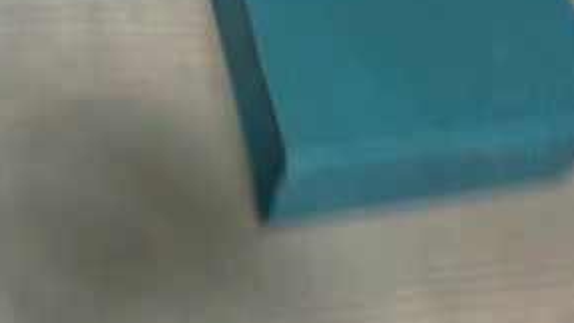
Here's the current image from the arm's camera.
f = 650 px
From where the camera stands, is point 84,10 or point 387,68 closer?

point 387,68

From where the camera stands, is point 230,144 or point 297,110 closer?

point 297,110

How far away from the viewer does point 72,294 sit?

13.2 inches

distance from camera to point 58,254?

13.5 inches

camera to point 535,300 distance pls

15.2 inches

